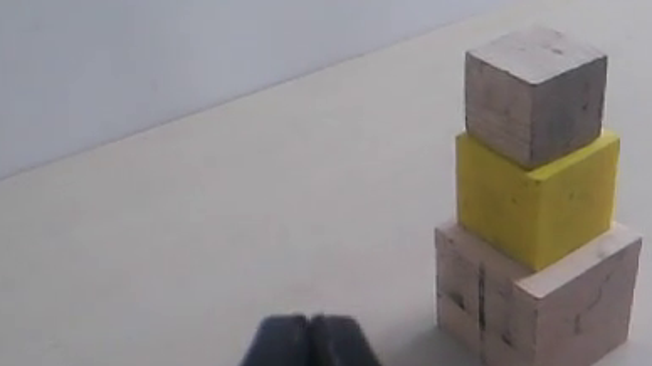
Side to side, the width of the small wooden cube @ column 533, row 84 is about 7 centimetres.
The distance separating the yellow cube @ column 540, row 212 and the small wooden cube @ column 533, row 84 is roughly 7 centimetres.
